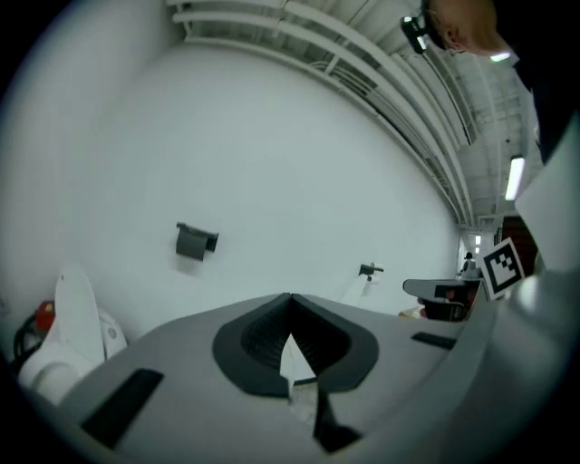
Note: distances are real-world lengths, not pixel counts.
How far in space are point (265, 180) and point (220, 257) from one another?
0.457 meters

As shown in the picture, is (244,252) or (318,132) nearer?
(244,252)

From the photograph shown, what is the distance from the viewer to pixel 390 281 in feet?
3.441

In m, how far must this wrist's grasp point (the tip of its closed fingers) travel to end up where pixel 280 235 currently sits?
0.610

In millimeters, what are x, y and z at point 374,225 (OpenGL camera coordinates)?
(669, 38, -958)

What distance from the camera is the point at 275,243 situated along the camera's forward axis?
71.0 cm

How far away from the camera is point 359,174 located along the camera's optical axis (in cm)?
90.7

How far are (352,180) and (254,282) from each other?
90.8 cm

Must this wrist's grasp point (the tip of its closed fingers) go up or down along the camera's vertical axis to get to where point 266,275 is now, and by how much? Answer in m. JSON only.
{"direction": "down", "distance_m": 0.185}

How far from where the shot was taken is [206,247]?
23.28 inches

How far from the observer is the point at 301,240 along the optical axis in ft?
2.479

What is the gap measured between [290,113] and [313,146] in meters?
0.272

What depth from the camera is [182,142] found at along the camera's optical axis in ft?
1.772

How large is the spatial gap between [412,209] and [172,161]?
6.820ft

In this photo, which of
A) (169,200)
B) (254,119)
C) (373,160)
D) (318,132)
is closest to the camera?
(169,200)

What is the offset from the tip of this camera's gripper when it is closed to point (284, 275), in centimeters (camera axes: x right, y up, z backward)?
(-3.4, -19.3, -61.3)

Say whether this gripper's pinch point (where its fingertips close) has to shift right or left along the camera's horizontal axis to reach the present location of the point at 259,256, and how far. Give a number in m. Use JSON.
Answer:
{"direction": "left", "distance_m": 0.157}

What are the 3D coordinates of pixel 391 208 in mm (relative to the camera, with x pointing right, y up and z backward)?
(922, 189, -1043)

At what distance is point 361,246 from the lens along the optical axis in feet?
2.981

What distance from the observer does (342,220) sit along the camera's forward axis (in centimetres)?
84.9

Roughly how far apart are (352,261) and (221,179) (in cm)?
94.1

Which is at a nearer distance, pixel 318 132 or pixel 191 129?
pixel 191 129

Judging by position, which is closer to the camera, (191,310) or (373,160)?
(191,310)

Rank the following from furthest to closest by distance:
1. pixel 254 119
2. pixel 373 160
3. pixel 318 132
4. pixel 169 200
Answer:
1. pixel 373 160
2. pixel 318 132
3. pixel 254 119
4. pixel 169 200

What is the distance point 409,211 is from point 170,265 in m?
1.992

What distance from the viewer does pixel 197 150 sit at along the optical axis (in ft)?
1.872

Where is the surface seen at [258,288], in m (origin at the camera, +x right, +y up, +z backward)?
(-0.159, -0.311, -0.679)
